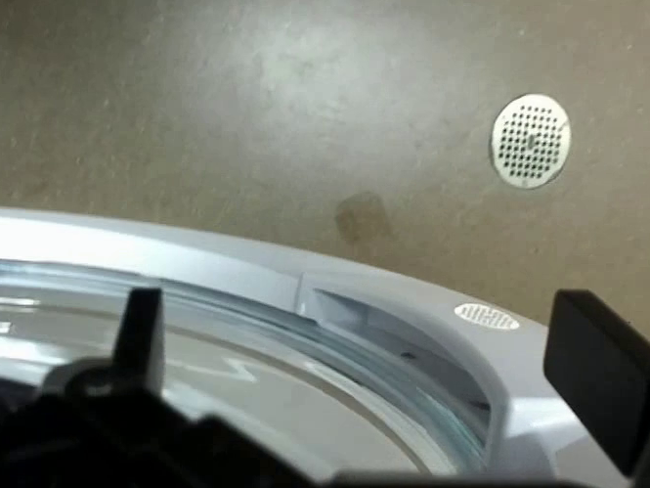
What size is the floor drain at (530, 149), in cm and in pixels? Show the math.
Actual size ~ 13.4 cm
Edge pixels: (530, 94), (530, 188)
Apparent size = 188 - 94 = 94 px
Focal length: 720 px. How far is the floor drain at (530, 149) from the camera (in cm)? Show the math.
Distance = focal length * actual size / apparent size = 720 * 13.4 / 94 = 102.6 cm
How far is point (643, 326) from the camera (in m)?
1.143
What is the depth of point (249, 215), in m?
0.938
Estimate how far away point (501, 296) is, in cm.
106.0
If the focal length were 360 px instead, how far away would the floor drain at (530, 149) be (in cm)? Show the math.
Distance = focal length * actual size / apparent size = 360 * 13.4 / 94 = 51.3 cm
